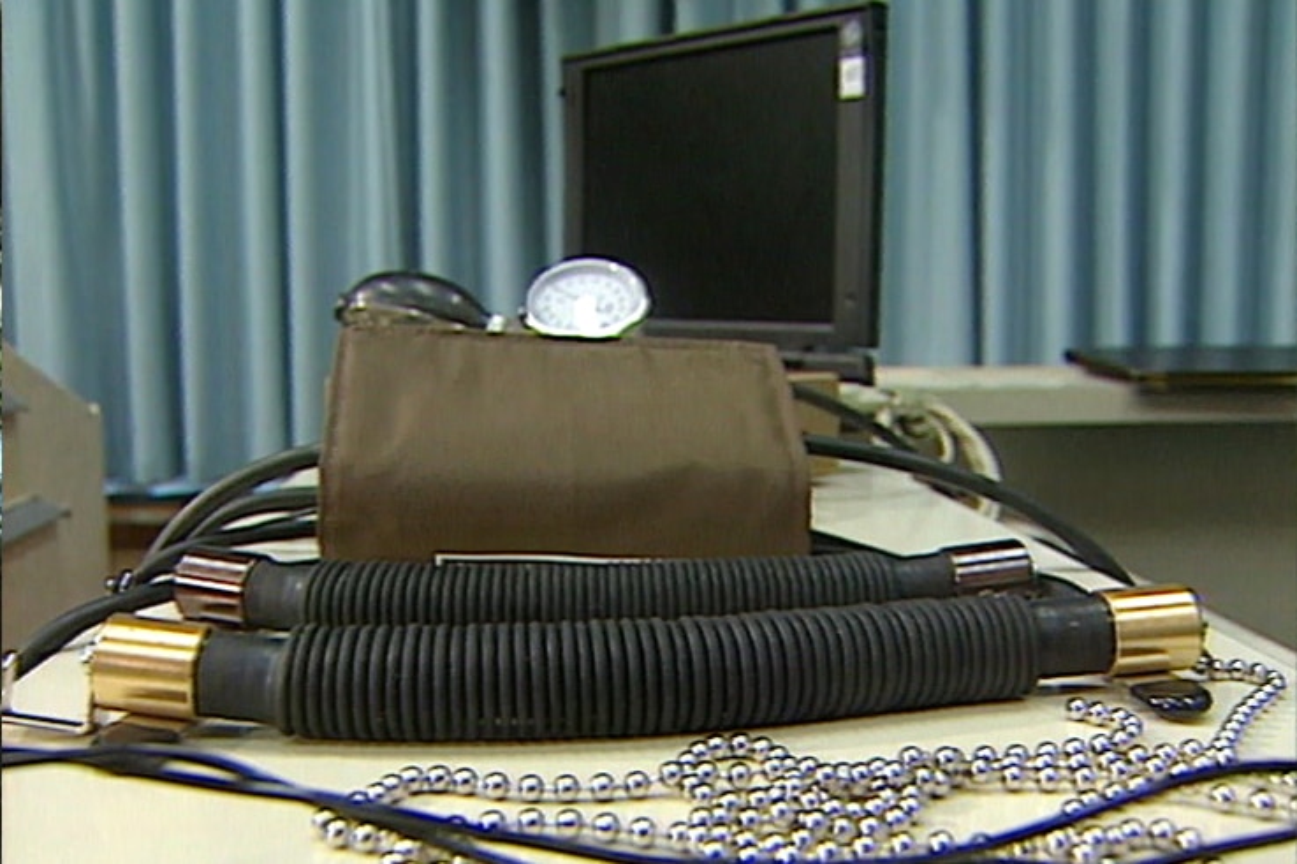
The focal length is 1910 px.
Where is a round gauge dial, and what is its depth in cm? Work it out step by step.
Position in the image: (586, 300)
Endpoints: (523, 308), (648, 294)
Apparent span = √((648 - 523)² + (308 - 294)²) = 126 px
Physical span ≈ 5.7 cm
Distance = focal length × physical span / apparent span = 1910 × 5.7 / 126 = 86.4 cm
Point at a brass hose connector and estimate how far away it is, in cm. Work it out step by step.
Position in the image: (146, 666)
Endpoints: (90, 673), (197, 658)
Apparent span = √((197 - 90)² + (673 - 658)²) = 108 px
Physical span ≈ 2.7 cm
Distance = focal length × physical span / apparent span = 1910 × 2.7 / 108 = 47.8 cm
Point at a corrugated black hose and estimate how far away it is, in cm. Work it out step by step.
Position in the image: (648, 673)
Endpoints: (92, 673), (1113, 644)
Apparent span = √((1113 - 92)² + (673 - 644)²) = 1021 px
Physical span ≈ 25.7 cm
Distance = focal length × physical span / apparent span = 1910 × 25.7 / 1021 = 48.1 cm
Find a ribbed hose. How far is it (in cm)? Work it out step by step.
Position in the image: (604, 586)
Endpoints: (245, 600), (1026, 572)
Apparent span = √((1026 - 245)² + (600 - 572)²) = 782 px
Physical span ≈ 21.9 cm
Distance = focal length × physical span / apparent span = 1910 × 21.9 / 782 = 53.5 cm
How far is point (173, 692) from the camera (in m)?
0.472
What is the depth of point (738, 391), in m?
0.643
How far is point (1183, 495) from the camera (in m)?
1.076
